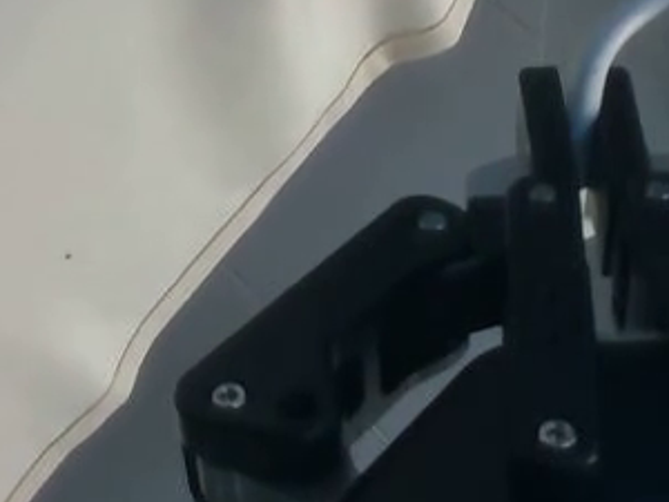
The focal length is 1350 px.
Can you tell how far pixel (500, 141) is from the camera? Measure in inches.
54.7in

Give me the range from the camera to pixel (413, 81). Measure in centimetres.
145.7cm

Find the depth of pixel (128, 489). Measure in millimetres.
1569mm

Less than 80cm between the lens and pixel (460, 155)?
No

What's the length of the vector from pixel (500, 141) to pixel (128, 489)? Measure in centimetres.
59.2cm

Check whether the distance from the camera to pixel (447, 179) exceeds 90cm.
Yes

